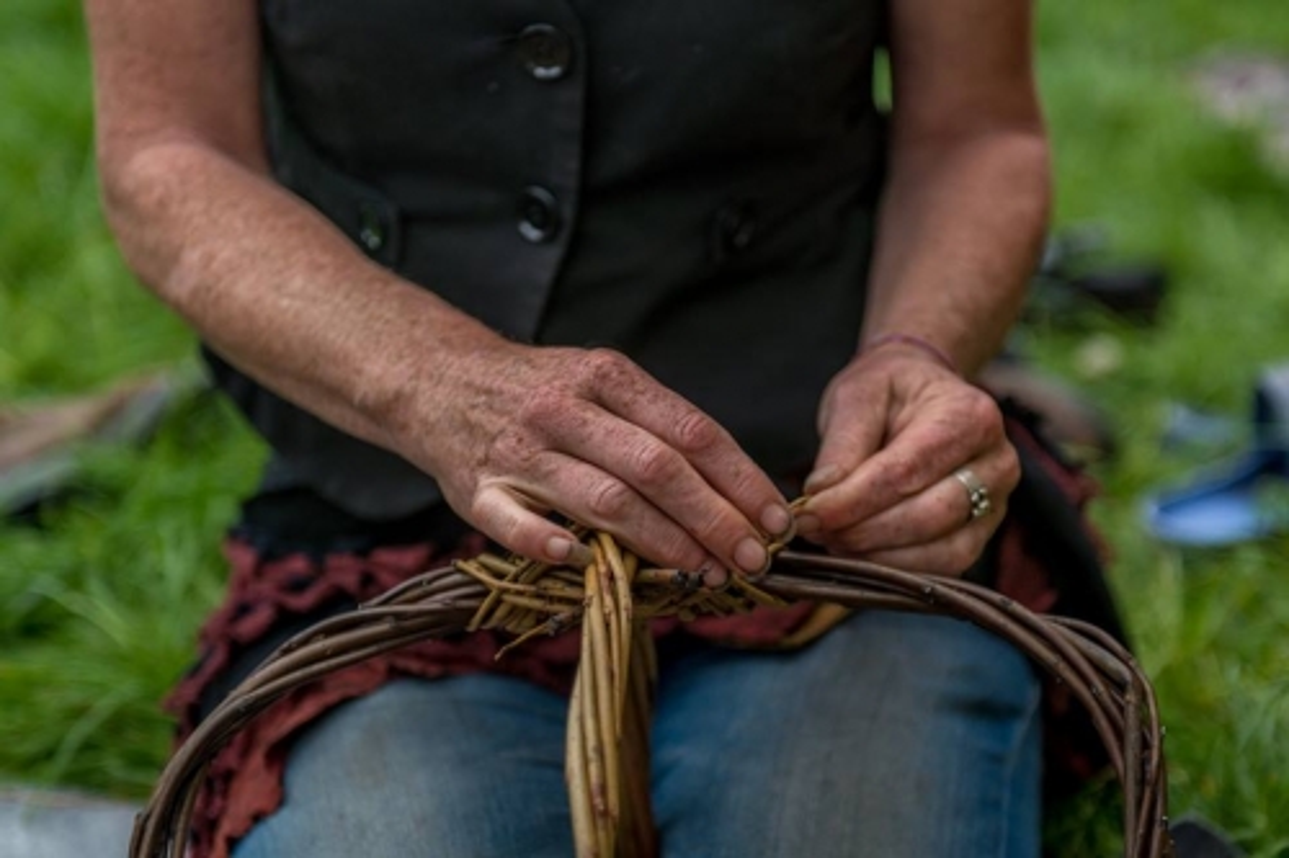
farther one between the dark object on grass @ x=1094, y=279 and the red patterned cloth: the dark object on grass
